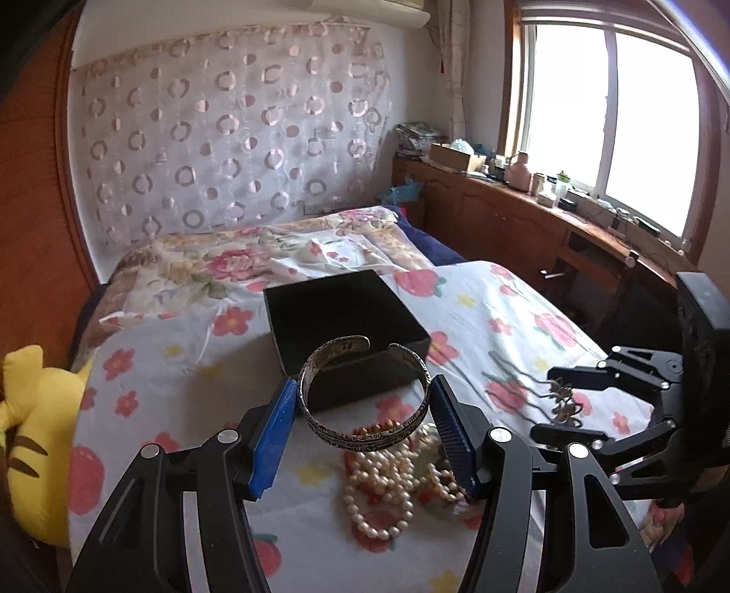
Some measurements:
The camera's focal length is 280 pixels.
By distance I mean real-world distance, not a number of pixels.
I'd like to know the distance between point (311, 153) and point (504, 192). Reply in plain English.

Taking depth into account, point (311, 153) and point (504, 192) are 1.30 meters apart.

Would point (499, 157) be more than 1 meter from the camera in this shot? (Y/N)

Y

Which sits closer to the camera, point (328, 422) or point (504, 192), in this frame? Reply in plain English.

In the depth comparison of point (328, 422) and point (504, 192), the closer one is point (328, 422).

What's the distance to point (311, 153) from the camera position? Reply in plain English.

The depth of point (311, 153) is 1.74 meters.

